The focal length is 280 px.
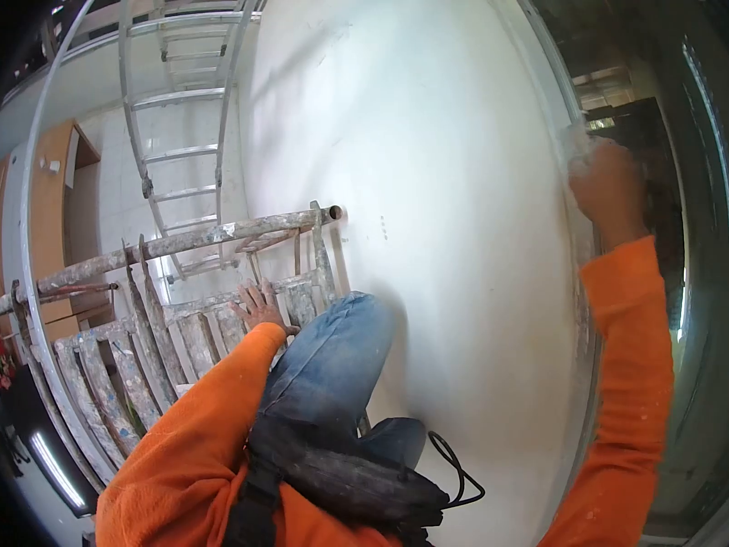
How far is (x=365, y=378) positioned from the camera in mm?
463

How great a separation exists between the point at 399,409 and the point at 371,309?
0.462m

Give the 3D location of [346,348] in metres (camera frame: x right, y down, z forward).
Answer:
(-0.032, 0.126, 0.466)

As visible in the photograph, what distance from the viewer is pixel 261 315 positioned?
24.27 inches

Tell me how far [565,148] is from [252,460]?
1.708ft

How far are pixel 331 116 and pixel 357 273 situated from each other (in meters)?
0.476

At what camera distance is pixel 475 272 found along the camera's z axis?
18.54 inches

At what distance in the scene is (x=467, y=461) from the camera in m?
0.573

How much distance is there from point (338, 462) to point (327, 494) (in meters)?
0.042

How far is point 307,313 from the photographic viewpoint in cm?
70.3

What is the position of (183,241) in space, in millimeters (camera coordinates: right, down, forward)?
(-405, -69, 527)

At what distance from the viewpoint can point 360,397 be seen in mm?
449

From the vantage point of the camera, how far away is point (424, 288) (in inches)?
23.53

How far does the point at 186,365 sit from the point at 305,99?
2.951ft

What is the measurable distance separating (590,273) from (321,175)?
2.599 ft

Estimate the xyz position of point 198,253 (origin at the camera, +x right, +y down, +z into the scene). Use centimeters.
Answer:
(-118.9, -13.5, 173.9)

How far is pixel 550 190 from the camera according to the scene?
0.319m

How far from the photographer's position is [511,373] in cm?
44.0
